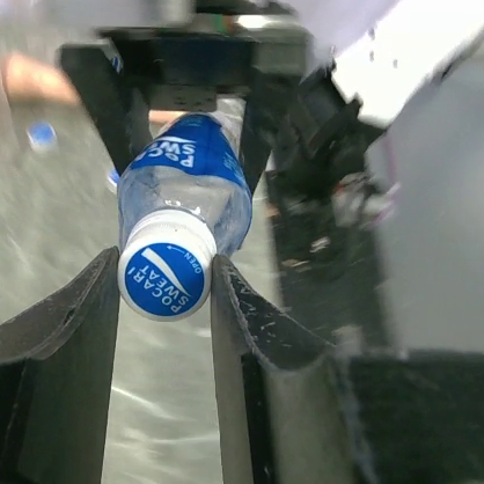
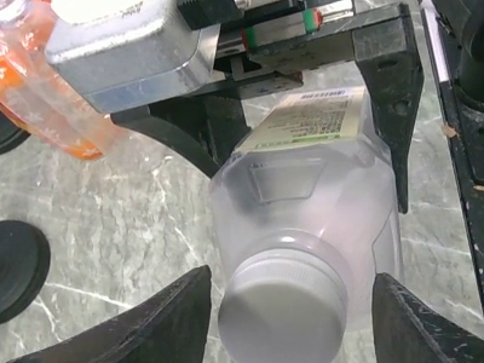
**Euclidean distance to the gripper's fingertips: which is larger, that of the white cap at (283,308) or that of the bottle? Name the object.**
The bottle.

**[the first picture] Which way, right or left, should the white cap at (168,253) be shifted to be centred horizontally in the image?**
Right.

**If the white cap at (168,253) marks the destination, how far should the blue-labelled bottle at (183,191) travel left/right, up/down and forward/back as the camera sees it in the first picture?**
Left 0.4cm, down 2.0cm, back 3.3cm.

